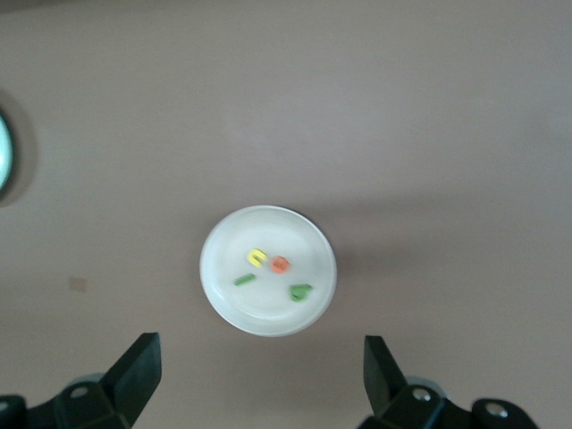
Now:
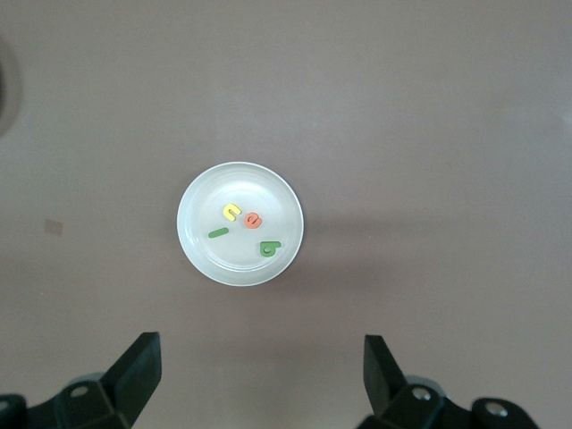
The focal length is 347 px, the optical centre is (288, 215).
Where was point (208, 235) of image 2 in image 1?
[234, 283]
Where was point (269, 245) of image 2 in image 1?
[299, 289]
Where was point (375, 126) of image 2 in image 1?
[404, 153]
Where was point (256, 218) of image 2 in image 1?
[283, 261]
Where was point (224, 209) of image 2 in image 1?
[249, 255]
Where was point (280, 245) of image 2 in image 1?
[310, 288]
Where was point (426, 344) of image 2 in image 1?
[480, 384]
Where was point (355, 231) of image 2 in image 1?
[390, 268]
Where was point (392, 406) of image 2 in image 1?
on the gripper
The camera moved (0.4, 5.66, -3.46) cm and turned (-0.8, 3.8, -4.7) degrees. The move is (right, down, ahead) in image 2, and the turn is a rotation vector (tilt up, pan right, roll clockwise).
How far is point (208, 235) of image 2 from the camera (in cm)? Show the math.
In image 1: (234, 283)
Lens distortion: small
With the camera's turn undone = (234, 283) rotated by (0.8, -3.8, 4.7) degrees = (205, 273)
Disparity in y = 273 - 235 = 38 px
Pixels from centre = 273 - 215 = 58 px
Depth = (focal length * move down - pixels from centre * move ahead) / disparity = (347 * 5.66 - 58 * (-3.46)) / 38 = (1964.02 - (-200.68)) / 38 = 2164.7 / 38 = 57.0 cm
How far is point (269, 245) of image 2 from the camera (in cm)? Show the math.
In image 1: (299, 289)
Lens distortion: small
With the camera's turn undone = (299, 289) rotated by (0.8, -3.8, 4.7) degrees = (270, 284)
Disparity in y = 284 - 245 = 39 px
Pixels from centre = 284 - 215 = 69 px
Depth = (focal length * move down - pixels from centre * move ahead) / disparity = (347 * 5.66 - 69 * (-3.46)) / 39 = (1964.02 - (-238.74)) / 39 = 2202.76 / 39 = 56.5 cm
